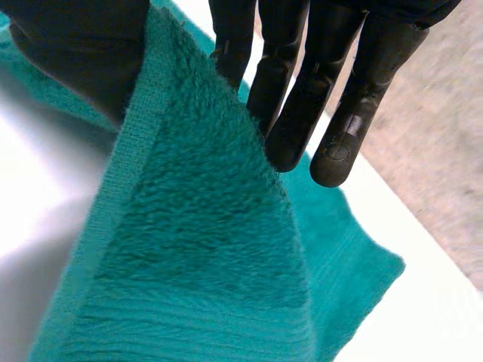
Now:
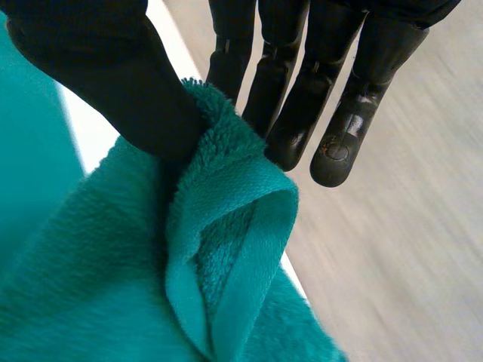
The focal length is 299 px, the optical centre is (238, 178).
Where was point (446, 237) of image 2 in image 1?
out of view
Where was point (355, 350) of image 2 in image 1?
[438, 213]
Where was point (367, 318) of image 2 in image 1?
[446, 182]
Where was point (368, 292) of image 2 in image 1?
[443, 158]
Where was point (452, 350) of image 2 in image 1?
out of view
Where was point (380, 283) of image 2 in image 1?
[455, 146]
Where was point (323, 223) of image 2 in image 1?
[384, 105]
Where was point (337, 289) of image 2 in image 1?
[410, 164]
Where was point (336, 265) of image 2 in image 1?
[405, 142]
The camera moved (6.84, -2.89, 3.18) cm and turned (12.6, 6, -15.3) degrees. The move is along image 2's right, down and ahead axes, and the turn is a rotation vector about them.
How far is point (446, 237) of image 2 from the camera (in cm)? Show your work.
Same point in image 1: out of view, so can't triangulate
Estimated depth: about 50.1 cm
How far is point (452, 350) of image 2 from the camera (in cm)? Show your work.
Same point in image 1: out of view, so can't triangulate
Estimated depth: about 48.1 cm
